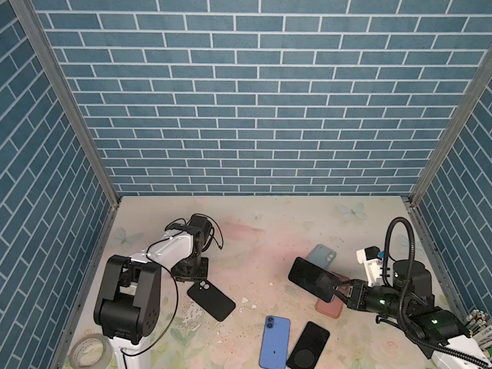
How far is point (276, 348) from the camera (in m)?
0.868
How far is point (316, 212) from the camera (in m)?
1.210
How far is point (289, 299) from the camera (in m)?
0.969
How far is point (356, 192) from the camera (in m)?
1.257
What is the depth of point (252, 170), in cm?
116.1
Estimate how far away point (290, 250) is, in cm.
108.8
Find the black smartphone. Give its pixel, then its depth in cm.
(304, 357), 84.9 cm
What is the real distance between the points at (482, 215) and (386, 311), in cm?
51.4
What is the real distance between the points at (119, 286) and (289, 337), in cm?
51.1
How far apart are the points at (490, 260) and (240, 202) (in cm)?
81.9
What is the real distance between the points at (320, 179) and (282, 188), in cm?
15.1
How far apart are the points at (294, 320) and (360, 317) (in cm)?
19.8
